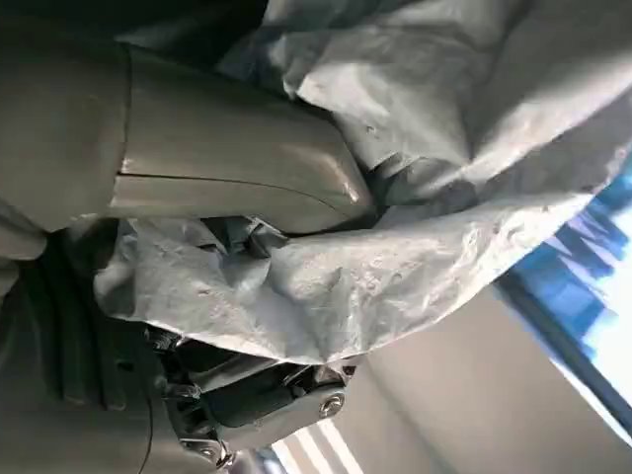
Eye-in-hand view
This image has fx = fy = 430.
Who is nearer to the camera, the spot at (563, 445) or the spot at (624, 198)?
The spot at (624, 198).
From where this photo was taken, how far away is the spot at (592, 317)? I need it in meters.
About 2.71 metres.
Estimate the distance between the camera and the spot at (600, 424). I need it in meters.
About 2.66 metres.
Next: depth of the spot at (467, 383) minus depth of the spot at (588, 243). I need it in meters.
About 0.65 metres.
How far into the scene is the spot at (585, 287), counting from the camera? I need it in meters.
About 2.70 metres.
